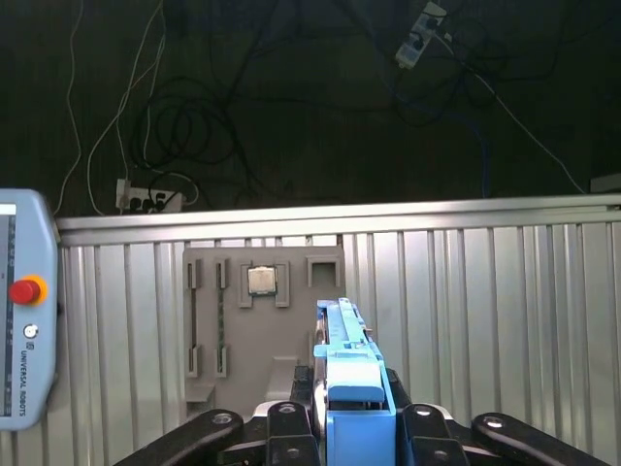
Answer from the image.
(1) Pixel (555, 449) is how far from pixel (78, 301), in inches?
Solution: 21.6 inches.
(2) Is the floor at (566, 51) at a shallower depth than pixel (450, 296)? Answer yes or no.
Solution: No.
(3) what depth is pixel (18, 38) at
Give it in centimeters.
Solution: 133.8 centimeters.
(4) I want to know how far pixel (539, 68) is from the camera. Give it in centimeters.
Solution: 134.4 centimeters.
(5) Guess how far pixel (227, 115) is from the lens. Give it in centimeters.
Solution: 132.5 centimeters.
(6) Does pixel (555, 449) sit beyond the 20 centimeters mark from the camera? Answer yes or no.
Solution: No.
